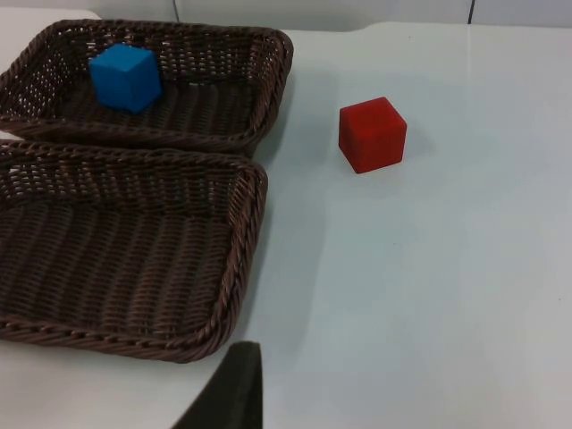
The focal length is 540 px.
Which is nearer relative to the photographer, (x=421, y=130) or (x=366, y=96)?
(x=421, y=130)

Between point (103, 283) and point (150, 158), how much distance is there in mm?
115

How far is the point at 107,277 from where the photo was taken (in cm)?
46.0

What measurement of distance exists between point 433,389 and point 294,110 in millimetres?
347

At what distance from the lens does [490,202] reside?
0.506 meters

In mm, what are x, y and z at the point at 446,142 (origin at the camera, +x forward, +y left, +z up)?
(563, -166, 90)

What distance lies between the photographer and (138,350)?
36.5 centimetres

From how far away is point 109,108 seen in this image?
1.983 ft

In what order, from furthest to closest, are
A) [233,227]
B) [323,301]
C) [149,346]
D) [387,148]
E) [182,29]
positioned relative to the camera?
[182,29]
[387,148]
[233,227]
[323,301]
[149,346]

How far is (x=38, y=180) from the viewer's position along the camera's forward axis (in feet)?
1.679

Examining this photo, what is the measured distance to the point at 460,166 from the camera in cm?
53.9

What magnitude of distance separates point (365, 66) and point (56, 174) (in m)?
0.373

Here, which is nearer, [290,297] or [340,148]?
[290,297]

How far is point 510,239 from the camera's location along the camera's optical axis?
0.477 m

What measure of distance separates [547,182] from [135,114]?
42.4 cm

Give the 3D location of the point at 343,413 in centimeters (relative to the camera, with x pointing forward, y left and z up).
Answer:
(38.6, -4.1, -12.9)

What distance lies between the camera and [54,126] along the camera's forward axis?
503 mm

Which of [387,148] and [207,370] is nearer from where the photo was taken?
[207,370]

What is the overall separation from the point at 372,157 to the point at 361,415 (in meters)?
0.249

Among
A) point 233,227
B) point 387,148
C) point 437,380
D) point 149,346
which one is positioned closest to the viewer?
point 149,346

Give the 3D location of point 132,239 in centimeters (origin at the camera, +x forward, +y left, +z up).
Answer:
(48.6, 13.5, -0.8)

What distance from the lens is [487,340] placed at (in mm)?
416

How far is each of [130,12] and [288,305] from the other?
54.8 centimetres
